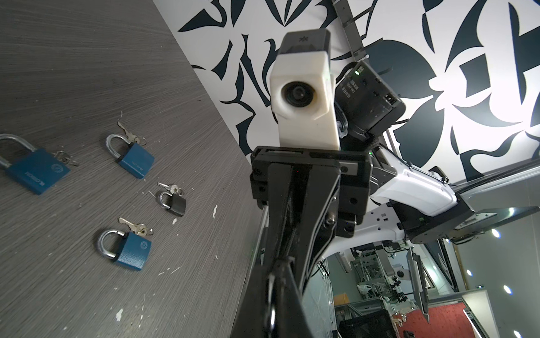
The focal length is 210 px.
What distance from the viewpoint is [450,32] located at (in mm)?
540

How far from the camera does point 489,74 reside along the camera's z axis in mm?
567

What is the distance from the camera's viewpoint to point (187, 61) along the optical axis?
59.4cm

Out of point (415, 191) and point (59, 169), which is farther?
point (415, 191)

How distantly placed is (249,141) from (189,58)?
321 mm

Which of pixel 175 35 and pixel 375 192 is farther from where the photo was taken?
pixel 175 35

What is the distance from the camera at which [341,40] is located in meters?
0.584

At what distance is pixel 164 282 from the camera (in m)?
0.305

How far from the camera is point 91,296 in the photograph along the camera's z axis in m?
0.228

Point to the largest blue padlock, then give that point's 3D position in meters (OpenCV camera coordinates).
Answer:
(37, 173), at (-0.243, 0.004, 0.212)

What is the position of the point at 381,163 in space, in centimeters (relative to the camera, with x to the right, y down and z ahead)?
(15.6, -0.7, 28.9)

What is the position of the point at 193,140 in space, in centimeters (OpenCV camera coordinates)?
(-18.3, -6.4, 48.5)

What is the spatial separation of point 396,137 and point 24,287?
0.825 meters

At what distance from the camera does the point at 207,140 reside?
54.1 centimetres

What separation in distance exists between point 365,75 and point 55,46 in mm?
416

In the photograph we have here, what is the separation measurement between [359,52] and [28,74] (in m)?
0.661

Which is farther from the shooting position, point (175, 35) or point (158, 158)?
point (175, 35)

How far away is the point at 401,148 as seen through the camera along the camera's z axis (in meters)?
0.685
